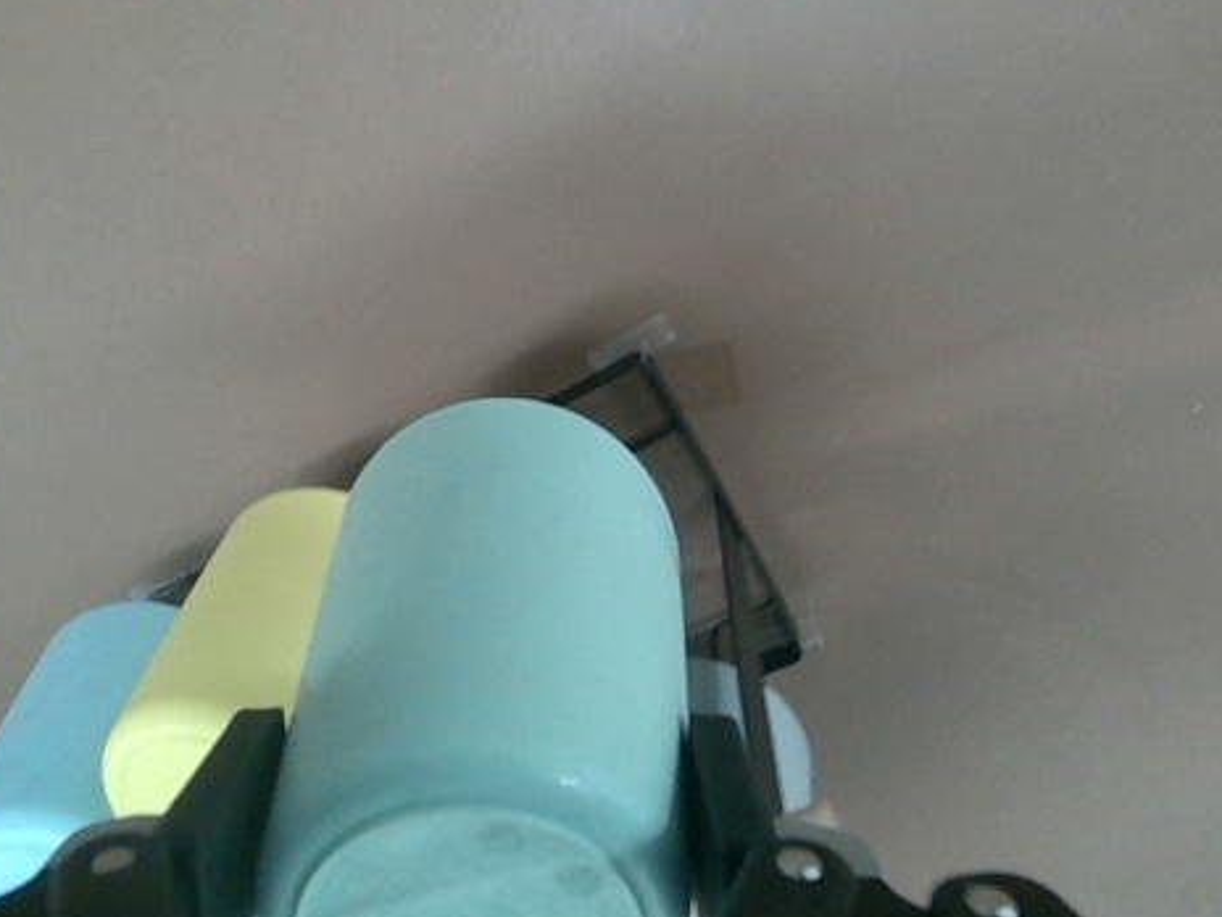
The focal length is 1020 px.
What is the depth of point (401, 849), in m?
0.12
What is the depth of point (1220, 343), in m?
0.34
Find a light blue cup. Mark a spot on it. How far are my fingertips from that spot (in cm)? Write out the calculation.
Where the fingertips would meet: at (492, 762), depth ≈ 16.4 cm
Light blue cup: at (475, 860), depth ≈ 12.2 cm
Forward = object depth − fingertip depth = 12.2 − 16.4 = -4.2 cm
Right of the fingertips ≈ 0.1 cm
Down from the fingertips ≈ -0.3 cm
Total distance = √(forward² + right² + down²) = √((-4.2)² + 0.1² + (-0.3)²) = 4.2 cm
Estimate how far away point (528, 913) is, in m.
0.12
